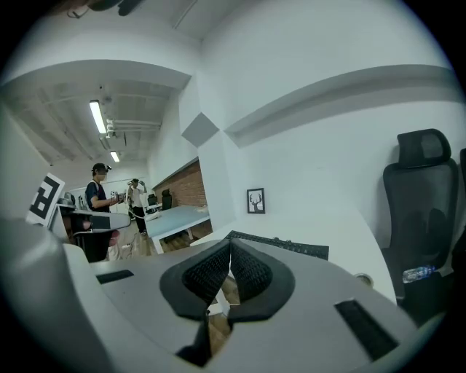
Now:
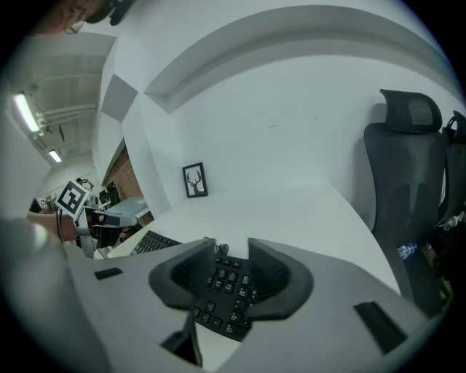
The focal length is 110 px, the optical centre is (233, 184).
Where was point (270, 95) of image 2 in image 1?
[318, 145]
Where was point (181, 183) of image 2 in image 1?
[244, 201]
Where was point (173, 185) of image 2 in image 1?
[239, 202]
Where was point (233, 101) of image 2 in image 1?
[292, 147]
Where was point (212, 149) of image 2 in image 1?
[273, 180]
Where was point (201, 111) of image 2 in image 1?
[267, 151]
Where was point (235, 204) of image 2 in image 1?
[289, 221]
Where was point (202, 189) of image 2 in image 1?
[261, 208]
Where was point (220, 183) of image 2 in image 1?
[276, 205]
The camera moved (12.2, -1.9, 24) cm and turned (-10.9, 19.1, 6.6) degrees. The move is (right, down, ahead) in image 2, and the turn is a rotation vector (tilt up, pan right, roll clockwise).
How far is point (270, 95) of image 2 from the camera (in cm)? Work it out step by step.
In image 1: (318, 145)
Lens distortion: too large to triangulate
Depth by eye ≈ 36.6 cm
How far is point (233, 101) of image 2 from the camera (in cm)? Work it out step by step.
In image 1: (292, 147)
Lens distortion: too large to triangulate
Depth by eye ≈ 43.0 cm
